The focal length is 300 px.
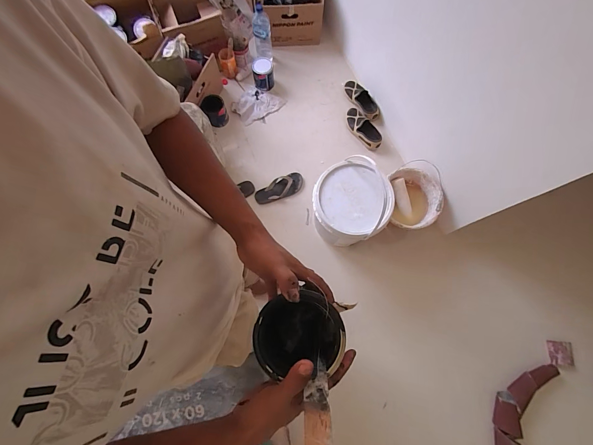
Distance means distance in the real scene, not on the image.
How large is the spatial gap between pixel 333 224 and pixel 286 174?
0.516 metres

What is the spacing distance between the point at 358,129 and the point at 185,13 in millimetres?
1144

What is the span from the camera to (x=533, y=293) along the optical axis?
1324mm

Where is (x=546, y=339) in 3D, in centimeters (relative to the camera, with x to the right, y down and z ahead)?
(108.0, 50.8, 128.9)

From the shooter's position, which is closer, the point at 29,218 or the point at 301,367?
the point at 29,218

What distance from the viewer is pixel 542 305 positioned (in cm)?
132.3

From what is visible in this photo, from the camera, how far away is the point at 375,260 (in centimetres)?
141.8

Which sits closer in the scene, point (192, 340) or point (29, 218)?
point (29, 218)

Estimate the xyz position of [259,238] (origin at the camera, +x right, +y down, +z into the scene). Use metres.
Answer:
(-0.050, 0.022, 0.398)

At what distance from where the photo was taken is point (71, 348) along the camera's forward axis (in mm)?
212

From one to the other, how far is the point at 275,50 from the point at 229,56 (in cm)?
30.2

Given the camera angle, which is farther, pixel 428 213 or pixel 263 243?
pixel 428 213

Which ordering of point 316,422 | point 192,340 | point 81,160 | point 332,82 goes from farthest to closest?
point 332,82 > point 192,340 > point 316,422 > point 81,160

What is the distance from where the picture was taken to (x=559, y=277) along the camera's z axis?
4.481 ft

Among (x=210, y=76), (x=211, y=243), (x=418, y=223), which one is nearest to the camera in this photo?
(x=211, y=243)

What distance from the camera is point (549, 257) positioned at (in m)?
1.378

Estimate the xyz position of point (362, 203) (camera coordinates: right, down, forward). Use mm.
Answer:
(258, -73, 1171)

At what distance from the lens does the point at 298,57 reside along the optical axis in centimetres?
167.7

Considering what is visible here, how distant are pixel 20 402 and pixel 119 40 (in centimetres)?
30.1

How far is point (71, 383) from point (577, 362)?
1.931 m

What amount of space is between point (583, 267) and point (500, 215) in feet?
1.500

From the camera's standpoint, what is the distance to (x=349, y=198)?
3.813ft

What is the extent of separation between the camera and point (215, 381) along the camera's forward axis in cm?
99.0
